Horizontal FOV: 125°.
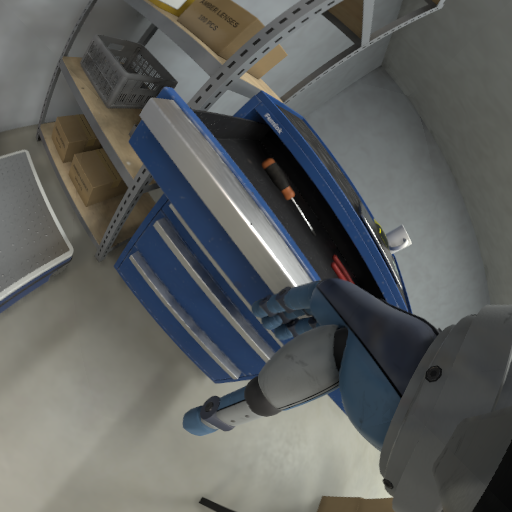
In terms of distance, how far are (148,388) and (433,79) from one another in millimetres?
5123

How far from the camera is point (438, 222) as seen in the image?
4.854 m

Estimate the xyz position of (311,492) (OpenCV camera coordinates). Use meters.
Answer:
(0.395, 1.685, 1.021)

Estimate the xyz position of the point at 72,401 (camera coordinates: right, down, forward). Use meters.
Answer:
(-0.679, 0.538, 0.556)

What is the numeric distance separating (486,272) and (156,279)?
809.1 cm

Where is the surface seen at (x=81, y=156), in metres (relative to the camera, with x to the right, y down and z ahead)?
(-0.786, -0.448, 0.782)

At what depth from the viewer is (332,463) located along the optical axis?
1.311m

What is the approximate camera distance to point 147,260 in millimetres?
732

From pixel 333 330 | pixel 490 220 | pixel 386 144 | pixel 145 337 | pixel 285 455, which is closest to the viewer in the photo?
pixel 333 330

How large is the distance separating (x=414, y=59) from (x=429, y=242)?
4601 mm

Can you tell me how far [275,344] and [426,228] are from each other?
6359mm

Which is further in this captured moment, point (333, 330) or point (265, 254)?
point (265, 254)

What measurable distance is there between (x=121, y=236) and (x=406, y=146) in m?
6.115

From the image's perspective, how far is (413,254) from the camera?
549.4cm

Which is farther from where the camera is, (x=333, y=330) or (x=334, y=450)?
(x=334, y=450)

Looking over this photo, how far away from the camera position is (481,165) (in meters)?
2.539

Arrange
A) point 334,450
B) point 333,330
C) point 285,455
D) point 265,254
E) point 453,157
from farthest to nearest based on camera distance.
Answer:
point 453,157 → point 334,450 → point 285,455 → point 265,254 → point 333,330

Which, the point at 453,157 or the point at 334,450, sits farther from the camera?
the point at 453,157

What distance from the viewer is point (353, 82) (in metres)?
4.228

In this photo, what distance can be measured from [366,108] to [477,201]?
11.197ft

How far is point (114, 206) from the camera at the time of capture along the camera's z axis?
3.248ft

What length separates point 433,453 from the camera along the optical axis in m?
0.022

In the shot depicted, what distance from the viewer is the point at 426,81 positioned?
100.43 inches
